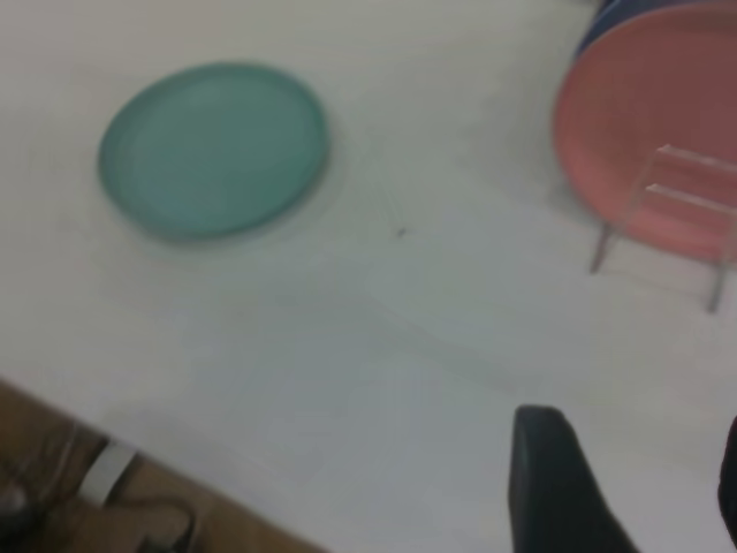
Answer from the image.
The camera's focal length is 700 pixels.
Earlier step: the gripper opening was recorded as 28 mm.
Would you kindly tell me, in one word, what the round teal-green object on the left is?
Plate
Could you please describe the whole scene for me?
A white tabletop holds a teal-green plate lying on the left and a wire rack on the right with a reddish plate and part of a dark blue item behind it. Dark gripper fingers show at the lower right. Beyond the table edge at the lower left, a brown floor with some cables is visible.
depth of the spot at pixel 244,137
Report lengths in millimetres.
644
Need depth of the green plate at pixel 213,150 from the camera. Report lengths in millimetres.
639
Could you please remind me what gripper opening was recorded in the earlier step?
The recorded gripper opening was 28 mm.
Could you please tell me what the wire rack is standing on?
The wire rack is standing on the white tabletop.
